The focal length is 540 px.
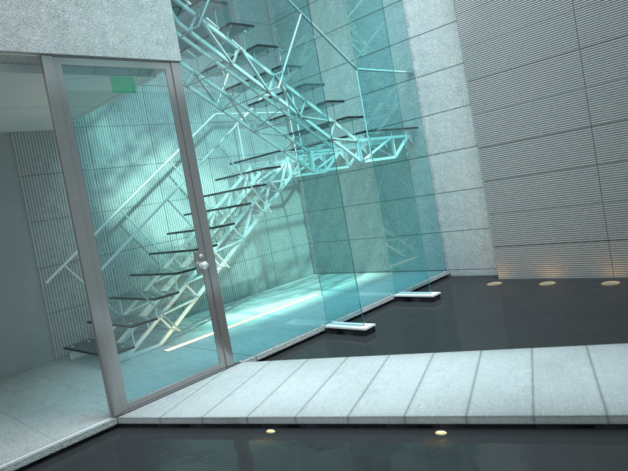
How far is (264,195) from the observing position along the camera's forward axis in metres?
4.00

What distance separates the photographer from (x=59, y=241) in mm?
4837

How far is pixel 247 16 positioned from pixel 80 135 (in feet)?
5.35

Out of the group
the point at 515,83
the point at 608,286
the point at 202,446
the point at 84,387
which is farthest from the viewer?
the point at 515,83

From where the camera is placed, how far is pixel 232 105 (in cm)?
386

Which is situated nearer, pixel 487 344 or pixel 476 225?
pixel 487 344

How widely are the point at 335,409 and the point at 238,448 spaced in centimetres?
49

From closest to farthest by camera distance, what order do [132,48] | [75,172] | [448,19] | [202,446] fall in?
[202,446] < [75,172] < [132,48] < [448,19]

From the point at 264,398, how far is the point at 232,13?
8.77 feet

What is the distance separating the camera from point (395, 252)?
493cm

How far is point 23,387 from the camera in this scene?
403 centimetres

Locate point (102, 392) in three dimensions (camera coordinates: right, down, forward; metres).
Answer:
(-1.39, 1.15, 3.56)

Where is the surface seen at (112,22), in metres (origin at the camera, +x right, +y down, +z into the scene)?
(-1.20, -1.15, 3.24)

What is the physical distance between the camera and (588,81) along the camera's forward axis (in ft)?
14.2

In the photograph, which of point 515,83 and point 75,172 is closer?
point 75,172

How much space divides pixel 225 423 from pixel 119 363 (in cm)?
77

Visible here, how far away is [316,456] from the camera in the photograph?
91.4 inches

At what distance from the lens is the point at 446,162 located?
18.1 feet

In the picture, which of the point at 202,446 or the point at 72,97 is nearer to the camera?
the point at 202,446

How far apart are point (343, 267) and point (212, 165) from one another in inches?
49.1

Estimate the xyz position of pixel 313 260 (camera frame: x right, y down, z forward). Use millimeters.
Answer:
(-2, 350, 4295)

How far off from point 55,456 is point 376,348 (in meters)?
1.99

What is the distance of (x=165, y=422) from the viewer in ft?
9.58
